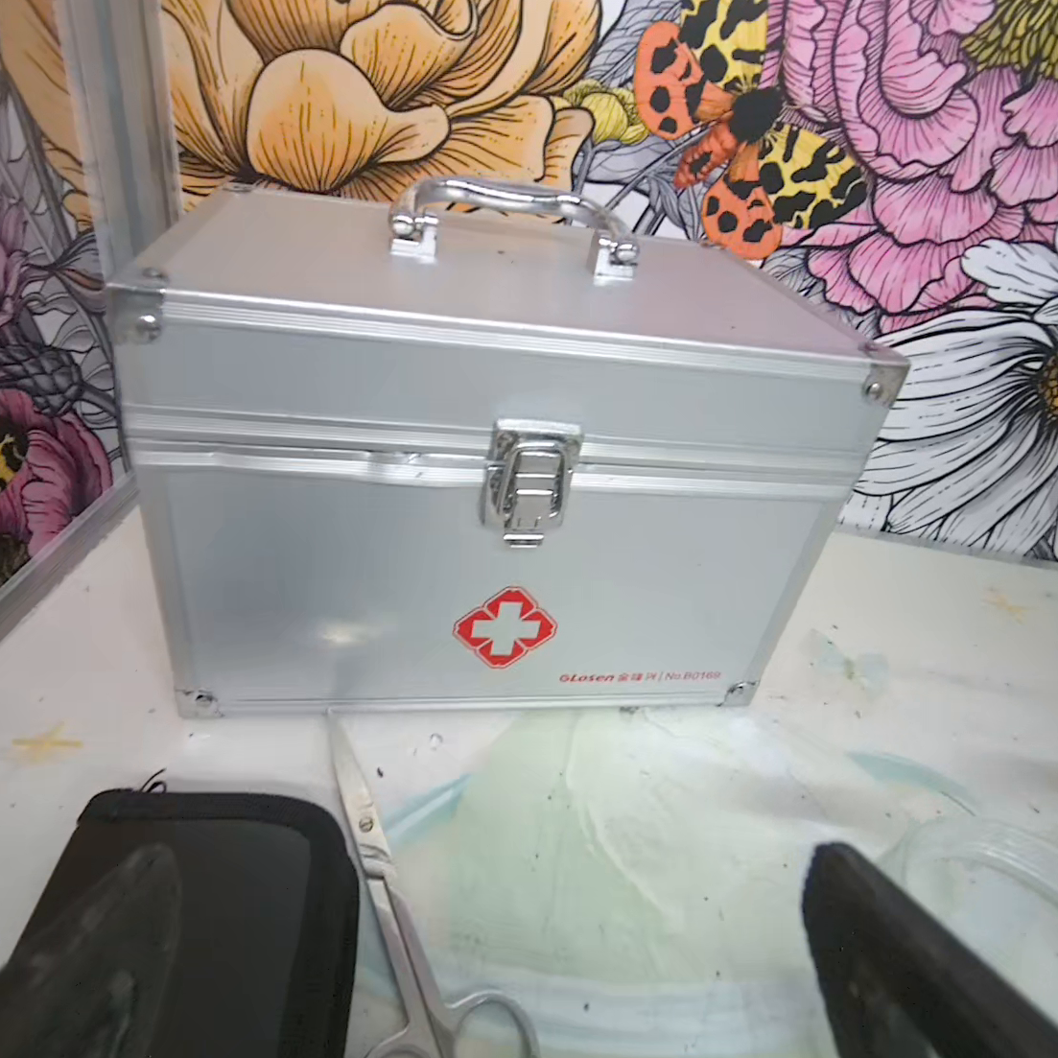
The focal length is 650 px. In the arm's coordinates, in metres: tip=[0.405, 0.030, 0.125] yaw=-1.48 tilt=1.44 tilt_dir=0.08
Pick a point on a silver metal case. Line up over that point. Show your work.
Silver metal case: at (486, 482)
Where the gripper would land: below the image
Error right in the image: about -0.003 m
Error up in the image: about 0.128 m
Image right, in the arm's axes = (cos(yaw), sin(yaw)) = (cos(-1.48), sin(-1.48)) = (0.091, -0.996)
Image up, in the arm's axes = (-sin(yaw), cos(yaw)) = (0.996, 0.091)
Move = error right * image right + error up * image up = -0.003 * (0.091, -0.996) + 0.128 * (0.996, 0.091) = (0.127, 0.015) m
Target = tip + move = (0.405, 0.030) + (0.127, 0.015) = (0.532, 0.045) m
Distance to move = sqrt(0.127^2 + 0.015^2) = 0.128 m
Lined up already (within 0.02 m)? 0.128 >= 0.02, so no
